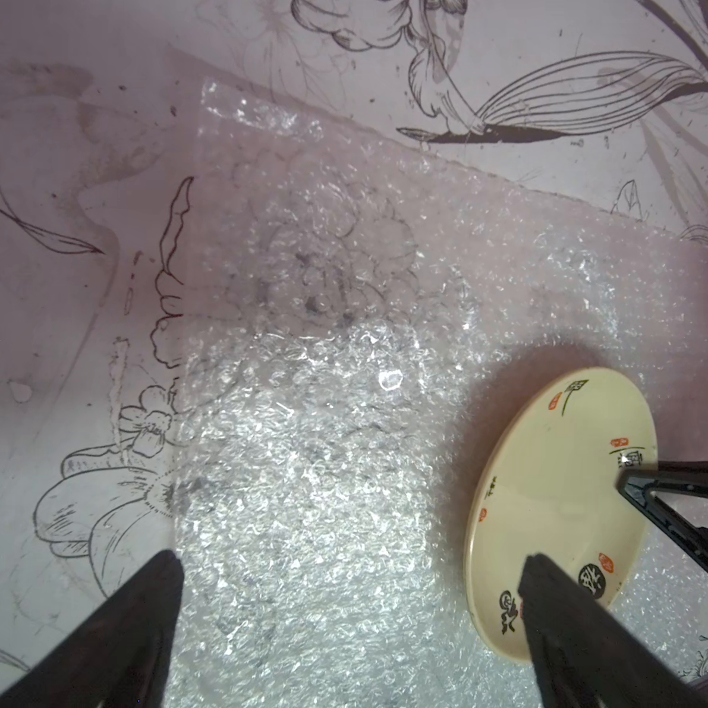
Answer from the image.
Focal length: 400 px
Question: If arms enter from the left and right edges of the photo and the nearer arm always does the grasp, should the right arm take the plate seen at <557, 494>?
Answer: Yes

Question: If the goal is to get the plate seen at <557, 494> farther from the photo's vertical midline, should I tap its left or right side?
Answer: Left

